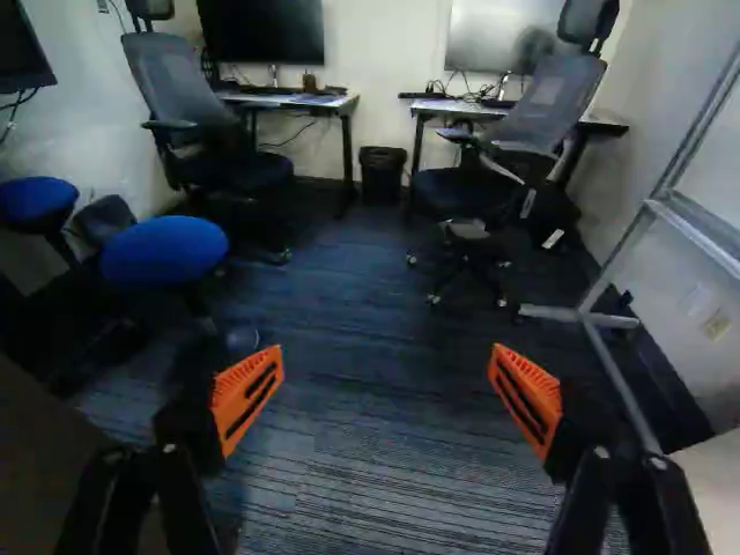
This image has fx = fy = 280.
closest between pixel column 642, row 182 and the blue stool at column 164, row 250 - The blue stool at column 164, row 250
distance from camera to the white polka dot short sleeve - Not in frame
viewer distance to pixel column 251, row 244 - 1.79 meters
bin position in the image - column 382, row 175
